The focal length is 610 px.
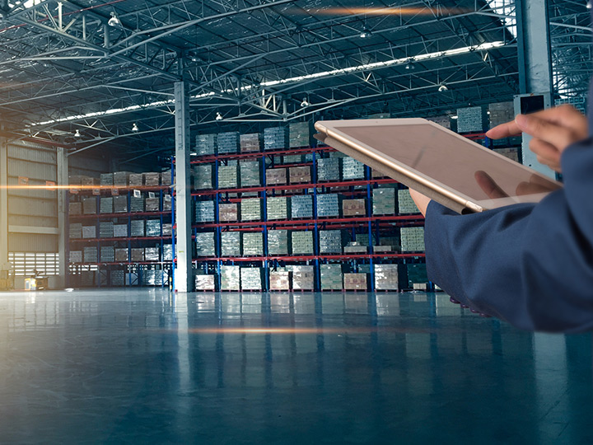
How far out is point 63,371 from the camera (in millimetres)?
4999

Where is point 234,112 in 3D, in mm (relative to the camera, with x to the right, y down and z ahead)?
(-2977, -5255, 29148)

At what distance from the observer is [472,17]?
1921 centimetres

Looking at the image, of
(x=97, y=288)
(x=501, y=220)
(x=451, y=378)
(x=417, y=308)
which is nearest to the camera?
(x=501, y=220)

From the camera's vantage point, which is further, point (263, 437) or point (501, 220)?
point (263, 437)

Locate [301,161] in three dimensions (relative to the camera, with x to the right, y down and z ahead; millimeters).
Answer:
(154, -2136, 21621)

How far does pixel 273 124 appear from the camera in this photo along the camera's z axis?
31.6 meters

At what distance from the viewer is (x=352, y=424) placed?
3235 millimetres

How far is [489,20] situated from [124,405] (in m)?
18.7

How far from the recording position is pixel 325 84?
2550cm

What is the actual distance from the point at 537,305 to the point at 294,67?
23.6 meters

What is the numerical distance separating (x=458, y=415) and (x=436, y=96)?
25.7m

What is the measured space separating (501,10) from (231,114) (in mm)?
14201

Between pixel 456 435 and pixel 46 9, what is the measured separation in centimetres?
1656

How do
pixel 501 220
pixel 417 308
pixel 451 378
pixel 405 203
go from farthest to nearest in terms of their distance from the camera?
pixel 405 203 → pixel 417 308 → pixel 451 378 → pixel 501 220

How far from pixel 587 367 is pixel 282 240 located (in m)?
16.1

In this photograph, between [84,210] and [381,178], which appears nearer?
[381,178]

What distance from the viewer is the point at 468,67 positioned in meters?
24.2

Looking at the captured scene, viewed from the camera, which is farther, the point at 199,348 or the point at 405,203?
the point at 405,203

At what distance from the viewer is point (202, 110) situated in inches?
1111

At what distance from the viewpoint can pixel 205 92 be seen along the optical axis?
2405cm

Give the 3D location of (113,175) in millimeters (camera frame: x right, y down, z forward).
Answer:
(-8509, -2200, 28080)

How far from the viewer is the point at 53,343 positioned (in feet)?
22.3
